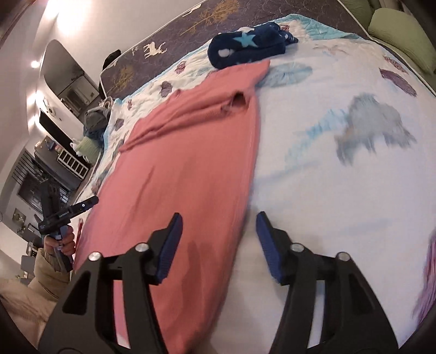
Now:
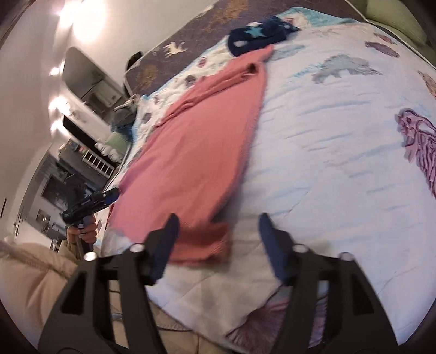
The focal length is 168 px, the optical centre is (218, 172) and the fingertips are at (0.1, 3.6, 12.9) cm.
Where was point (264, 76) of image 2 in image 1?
[256, 115]
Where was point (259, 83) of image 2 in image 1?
[248, 127]
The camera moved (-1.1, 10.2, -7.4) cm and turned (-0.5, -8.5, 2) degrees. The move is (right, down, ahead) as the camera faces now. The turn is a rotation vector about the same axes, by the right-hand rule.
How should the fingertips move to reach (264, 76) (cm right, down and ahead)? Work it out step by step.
In image 1: (256, 115)
Lens distortion: too large to triangulate
Depth ≈ 24.0 cm
Right of the camera ≈ 7.7 cm
Down from the camera ≈ -16.1 cm
Offset = (right, down, depth) - fingertips = (7.7, -16.1, 24.0) - (0.1, 3.6, 12.9) = (7.6, -19.7, 11.1) cm
If I closed now, would that point be between the fingertips? no
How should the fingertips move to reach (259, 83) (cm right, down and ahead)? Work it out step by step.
In image 1: (248, 127)
Lens distortion: too large to triangulate
Depth ≈ 23.7 cm
Right of the camera ≈ 6.6 cm
Down from the camera ≈ -14.3 cm
Offset = (right, down, depth) - fingertips = (6.6, -14.3, 23.7) - (0.1, 3.6, 12.9) = (6.5, -17.9, 10.8) cm
If I closed now, would that point be between the fingertips? no
